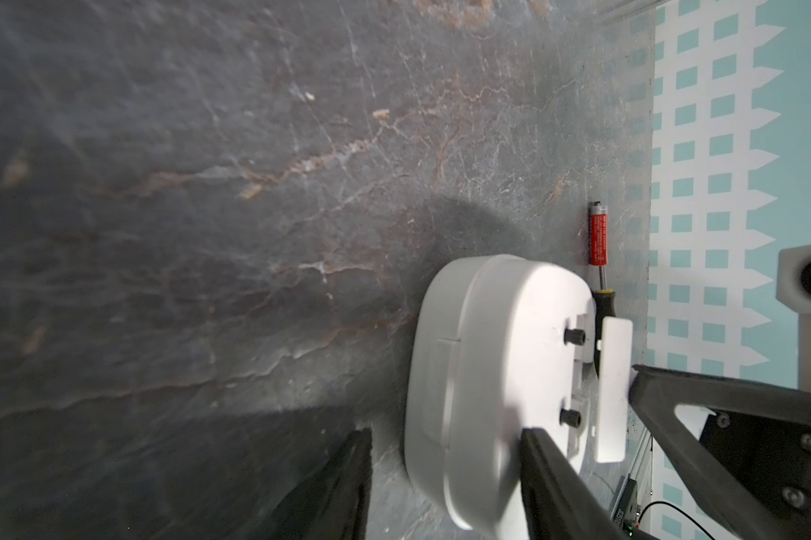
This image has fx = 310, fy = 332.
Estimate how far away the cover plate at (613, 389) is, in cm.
14.0
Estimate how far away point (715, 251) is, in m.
0.532
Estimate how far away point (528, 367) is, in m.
0.101
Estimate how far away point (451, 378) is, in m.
0.100
